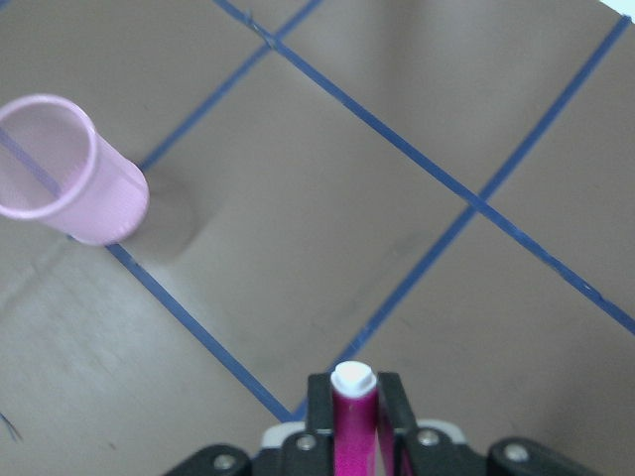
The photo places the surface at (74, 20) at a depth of 460 millimeters.
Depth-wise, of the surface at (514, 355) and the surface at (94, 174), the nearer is the surface at (94, 174).
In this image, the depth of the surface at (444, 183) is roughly 403 millimeters.
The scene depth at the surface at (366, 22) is 445 millimeters.
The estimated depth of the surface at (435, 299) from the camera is 379 millimeters.
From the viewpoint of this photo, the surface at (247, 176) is 413 millimeters away.
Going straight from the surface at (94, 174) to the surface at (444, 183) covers 278 millimeters.
